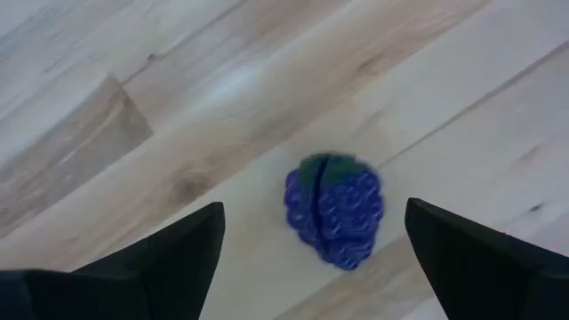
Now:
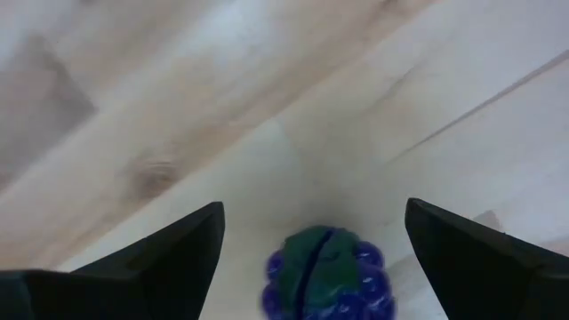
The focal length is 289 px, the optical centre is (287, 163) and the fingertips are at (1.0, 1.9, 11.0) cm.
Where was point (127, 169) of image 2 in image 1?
[172, 178]
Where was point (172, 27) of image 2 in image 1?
[214, 77]
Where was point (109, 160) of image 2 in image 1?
[158, 171]
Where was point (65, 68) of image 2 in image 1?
[133, 102]
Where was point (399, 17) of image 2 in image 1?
[371, 76]
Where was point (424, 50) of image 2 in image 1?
[389, 97]
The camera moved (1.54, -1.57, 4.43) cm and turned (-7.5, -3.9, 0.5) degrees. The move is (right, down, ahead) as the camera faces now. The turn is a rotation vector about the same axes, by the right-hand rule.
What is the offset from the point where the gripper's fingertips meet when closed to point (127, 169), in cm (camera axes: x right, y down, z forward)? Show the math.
Same point in image 1: (172, 178)
Lens distortion: small
Without the rotation = (172, 178) rotated by (7.5, 3.9, -0.5) degrees = (194, 141)
Disparity in x = 194 - 127 = 67 px
Pixels from centre = 194 - 287 = -93 px
Depth = (focal length * move right - pixels from centre * move ahead) / disparity = (289 * 1.54 - (-93) * 4.43) / 67 = (445.06 - (-411.99)) / 67 = 857.05 / 67 = 12.8 cm
Right of the camera = (x - centre x) * depth / focal length = (127 - 287) * 12.8 / 289 = -7.1 cm
Down from the camera = (y - centre y) * depth / focal length = (169 - 163) * 12.8 / 289 = 0.3 cm
Offset = (right, down, depth) - fingertips = (-7.1, 0.3, 12.8) - (1.0, 1.9, 11.0) = (-8.1, -1.6, 1.8) cm
Between the fingers? no
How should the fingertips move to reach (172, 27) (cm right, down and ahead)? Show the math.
Same point in image 1: (214, 77)
Lens distortion: small
Without the rotation = (214, 77) rotated by (7.5, 3.9, -0.5) degrees = (231, 36)
Disparity in x = 231 - 172 = 59 px
Pixels from centre = 231 - 287 = -56 px
Depth = (focal length * move right - pixels from centre * move ahead) / disparity = (289 * 1.54 - (-56) * 4.43) / 59 = (445.06 - (-248.08)) / 59 = 693.14 / 59 = 11.7 cm
Right of the camera = (x - centre x) * depth / focal length = (172 - 287) * 11.7 / 289 = -4.7 cm
Down from the camera = (y - centre y) * depth / focal length = (27 - 163) * 11.7 / 289 = -5.5 cm
Offset = (right, down, depth) - fingertips = (-4.7, -5.5, 11.7) - (1.0, 1.9, 11.0) = (-5.7, -7.4, 0.7) cm
Between the fingers? no
